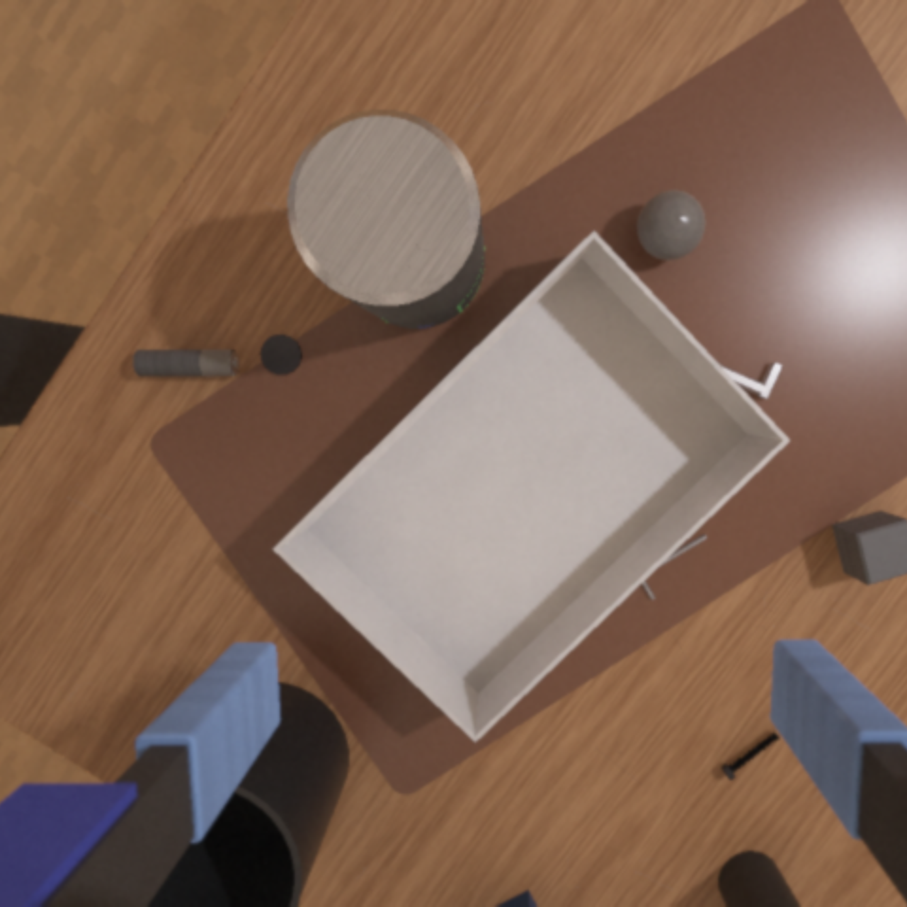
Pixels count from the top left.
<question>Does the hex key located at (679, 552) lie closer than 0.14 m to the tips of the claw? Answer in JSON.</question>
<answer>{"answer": false}</answer>
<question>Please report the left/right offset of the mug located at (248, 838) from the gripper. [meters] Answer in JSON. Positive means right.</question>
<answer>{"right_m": -0.155}</answer>
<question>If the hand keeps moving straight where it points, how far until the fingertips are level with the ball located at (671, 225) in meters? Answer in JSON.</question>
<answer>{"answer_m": 0.211}</answer>
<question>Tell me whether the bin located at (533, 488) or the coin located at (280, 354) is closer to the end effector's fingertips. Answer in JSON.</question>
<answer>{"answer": "bin"}</answer>
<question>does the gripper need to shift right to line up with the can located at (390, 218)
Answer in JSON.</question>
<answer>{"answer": false}</answer>
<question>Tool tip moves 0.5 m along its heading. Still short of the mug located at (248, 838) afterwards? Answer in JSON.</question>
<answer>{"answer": false}</answer>
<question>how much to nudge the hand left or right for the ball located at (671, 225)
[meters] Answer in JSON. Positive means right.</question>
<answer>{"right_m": 0.073}</answer>
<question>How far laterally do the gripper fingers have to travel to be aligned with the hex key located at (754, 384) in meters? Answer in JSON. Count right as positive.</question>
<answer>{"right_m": 0.127}</answer>
